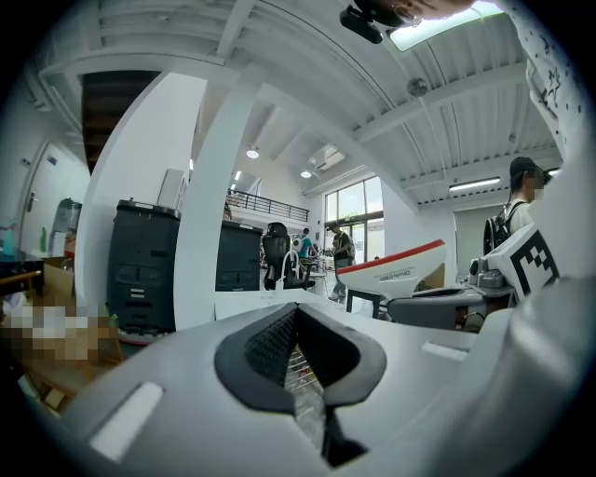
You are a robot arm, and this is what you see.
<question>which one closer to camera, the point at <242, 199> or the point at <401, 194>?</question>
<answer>the point at <401, 194></answer>
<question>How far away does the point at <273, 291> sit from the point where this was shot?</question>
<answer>about 1.01 metres</answer>
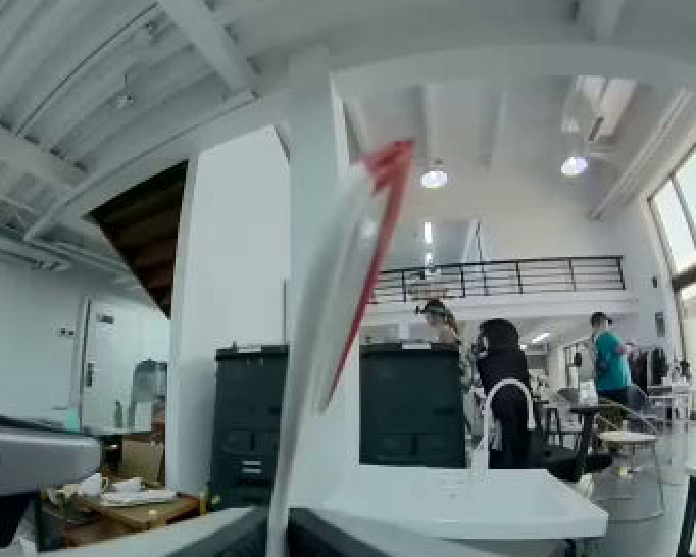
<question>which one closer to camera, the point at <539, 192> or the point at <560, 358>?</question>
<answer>the point at <560, 358></answer>
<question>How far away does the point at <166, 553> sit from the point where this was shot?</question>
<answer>about 0.05 metres</answer>
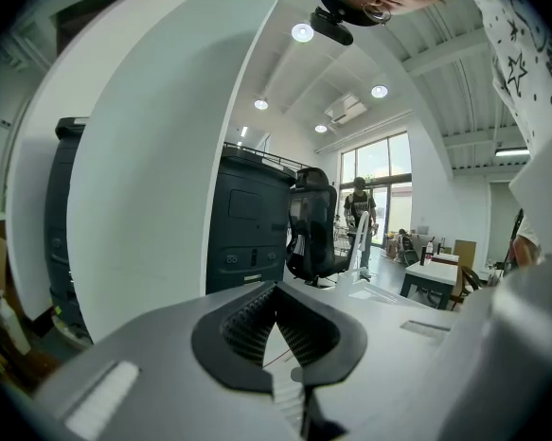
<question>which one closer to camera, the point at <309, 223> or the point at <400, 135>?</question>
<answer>the point at <309, 223></answer>
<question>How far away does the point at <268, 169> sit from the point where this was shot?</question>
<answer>about 0.63 metres</answer>
